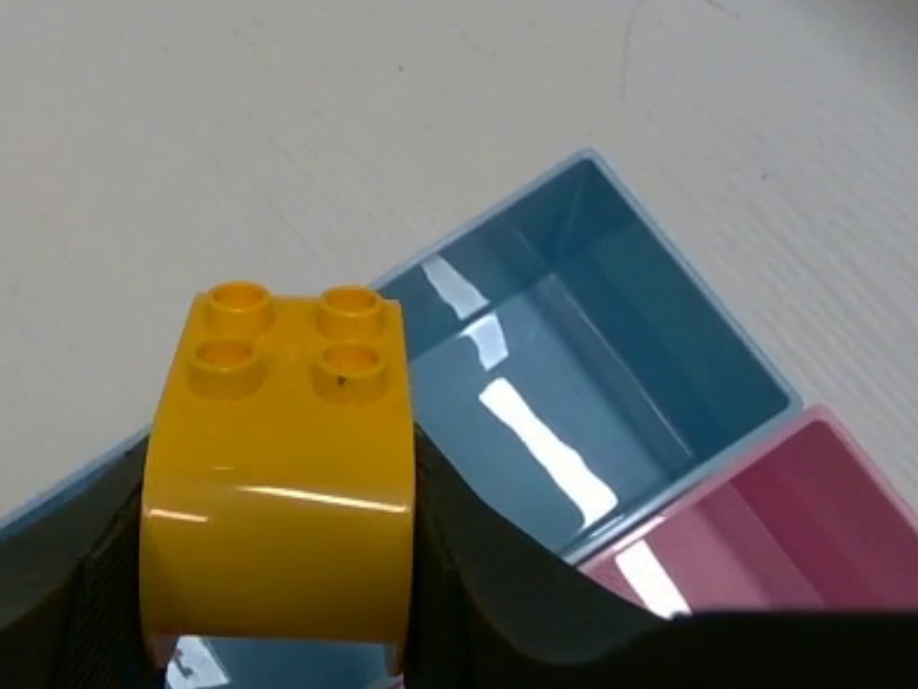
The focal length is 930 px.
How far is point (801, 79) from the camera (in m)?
0.291
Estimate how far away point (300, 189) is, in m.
0.298
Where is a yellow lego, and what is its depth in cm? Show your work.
Pixel: (277, 470)
Endpoints: (148, 458), (414, 467)
Size in pixels = √((414 - 148)² + (467 - 458)²) = 266 px
Real size ≈ 3.2 cm
Depth = focal length × real size / size in pixels = 930 × 3.2 / 266 = 11.2 cm
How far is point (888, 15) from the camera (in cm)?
29.4
